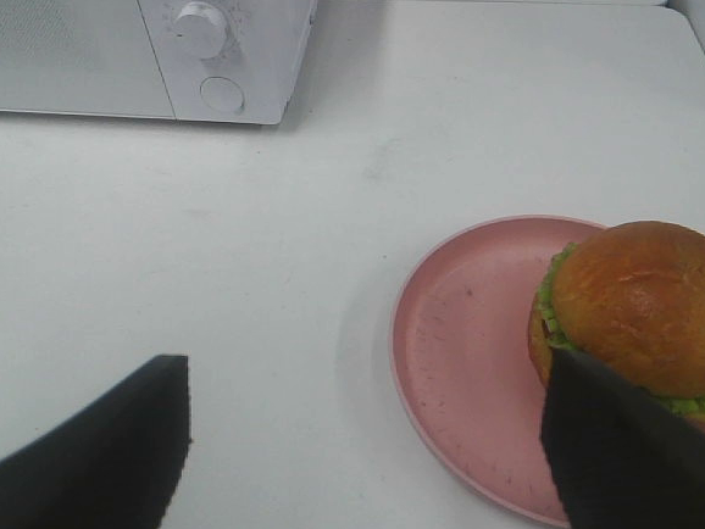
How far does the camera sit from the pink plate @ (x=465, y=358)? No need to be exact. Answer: approx. 0.39 m
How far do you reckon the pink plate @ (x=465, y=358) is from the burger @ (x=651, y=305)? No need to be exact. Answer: approx. 0.12 m
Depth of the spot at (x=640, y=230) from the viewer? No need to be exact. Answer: approx. 0.33 m
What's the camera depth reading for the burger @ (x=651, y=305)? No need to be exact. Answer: approx. 0.30 m
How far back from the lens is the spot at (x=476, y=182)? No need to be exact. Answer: approx. 0.50 m
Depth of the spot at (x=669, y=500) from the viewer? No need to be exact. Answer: approx. 0.08 m
